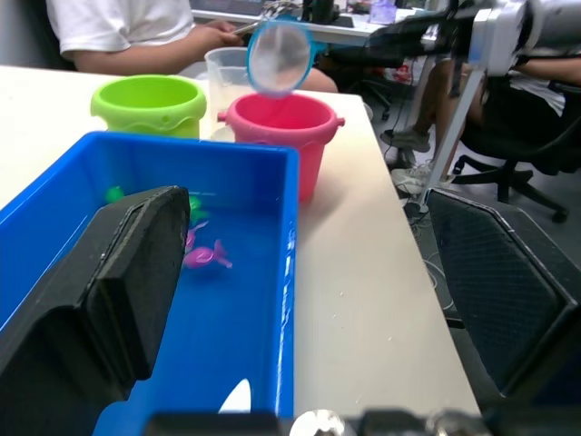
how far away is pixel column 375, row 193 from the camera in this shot Estimated at 41.2 centimetres.
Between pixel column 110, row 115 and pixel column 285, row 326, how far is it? It's about 26.8 centimetres.
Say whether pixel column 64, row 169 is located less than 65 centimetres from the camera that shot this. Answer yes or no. yes
